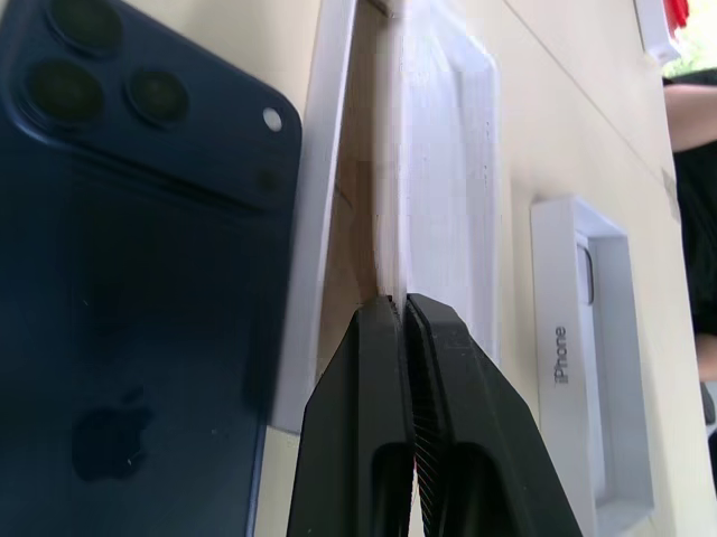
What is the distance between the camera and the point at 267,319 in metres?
0.121

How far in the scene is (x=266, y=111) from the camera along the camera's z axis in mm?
131

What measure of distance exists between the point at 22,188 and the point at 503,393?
0.100m

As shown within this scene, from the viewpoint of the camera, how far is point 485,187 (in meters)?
0.179

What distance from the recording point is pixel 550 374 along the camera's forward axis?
241 mm

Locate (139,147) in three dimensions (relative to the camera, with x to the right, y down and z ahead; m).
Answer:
(-0.053, -0.030, 0.106)

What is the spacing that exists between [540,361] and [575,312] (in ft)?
0.108

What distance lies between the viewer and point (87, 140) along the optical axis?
98 mm

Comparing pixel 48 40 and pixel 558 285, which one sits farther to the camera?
pixel 558 285

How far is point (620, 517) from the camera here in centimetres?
25.6

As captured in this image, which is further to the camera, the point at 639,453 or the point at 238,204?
the point at 639,453

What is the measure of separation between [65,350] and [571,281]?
235 mm

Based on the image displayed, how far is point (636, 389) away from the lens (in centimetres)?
28.3

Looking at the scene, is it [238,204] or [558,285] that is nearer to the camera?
[238,204]

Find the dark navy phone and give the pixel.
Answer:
[124, 256]

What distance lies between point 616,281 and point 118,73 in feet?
1.024

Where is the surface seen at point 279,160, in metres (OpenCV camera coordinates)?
(-0.023, -0.033, 0.131)

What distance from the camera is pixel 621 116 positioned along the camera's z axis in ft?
1.347
